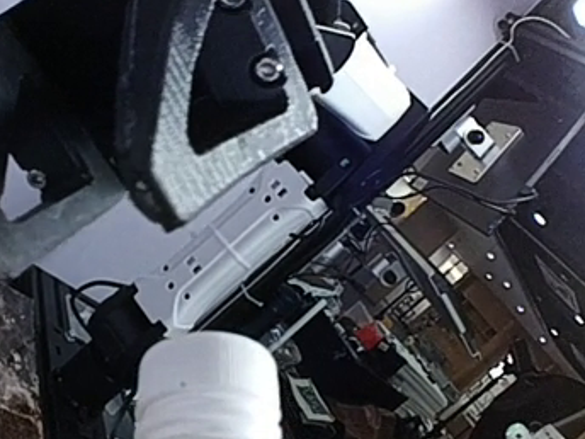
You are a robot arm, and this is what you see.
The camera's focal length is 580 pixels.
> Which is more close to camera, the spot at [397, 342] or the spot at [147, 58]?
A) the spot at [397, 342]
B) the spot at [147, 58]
B
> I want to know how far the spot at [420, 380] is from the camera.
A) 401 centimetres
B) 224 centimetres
A
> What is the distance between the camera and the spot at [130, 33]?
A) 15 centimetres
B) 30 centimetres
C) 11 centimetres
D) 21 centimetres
C
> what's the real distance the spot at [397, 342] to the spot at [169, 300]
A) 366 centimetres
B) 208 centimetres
A
